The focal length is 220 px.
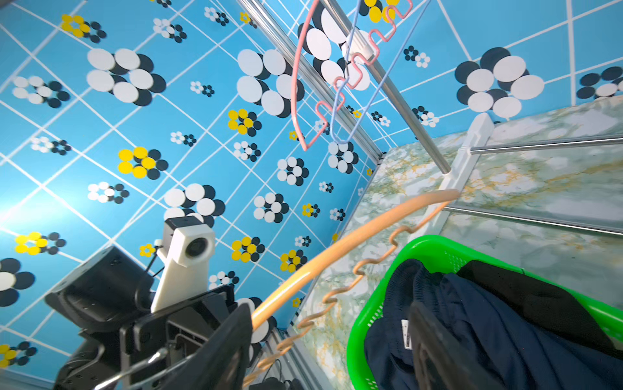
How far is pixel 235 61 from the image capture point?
684mm

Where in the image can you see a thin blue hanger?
[340, 101]

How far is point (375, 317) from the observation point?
400 millimetres

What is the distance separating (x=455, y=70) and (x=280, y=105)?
523 millimetres

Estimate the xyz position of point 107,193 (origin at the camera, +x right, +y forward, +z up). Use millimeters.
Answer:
(-538, 538, -5)

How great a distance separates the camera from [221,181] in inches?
26.22

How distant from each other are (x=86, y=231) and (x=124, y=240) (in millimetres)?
73

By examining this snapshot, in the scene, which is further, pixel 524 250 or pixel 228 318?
pixel 524 250

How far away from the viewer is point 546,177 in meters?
0.412

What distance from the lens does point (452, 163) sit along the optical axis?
0.547m

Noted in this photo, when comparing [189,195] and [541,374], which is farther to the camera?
[189,195]

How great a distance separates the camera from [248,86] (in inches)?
27.74

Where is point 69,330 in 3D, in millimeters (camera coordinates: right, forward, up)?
(-586, 502, -298)

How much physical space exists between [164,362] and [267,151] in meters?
0.601

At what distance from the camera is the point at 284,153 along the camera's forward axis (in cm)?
76.6

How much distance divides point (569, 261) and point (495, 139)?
12.56 inches

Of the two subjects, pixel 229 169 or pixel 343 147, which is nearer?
pixel 229 169

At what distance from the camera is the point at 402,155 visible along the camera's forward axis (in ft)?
2.608
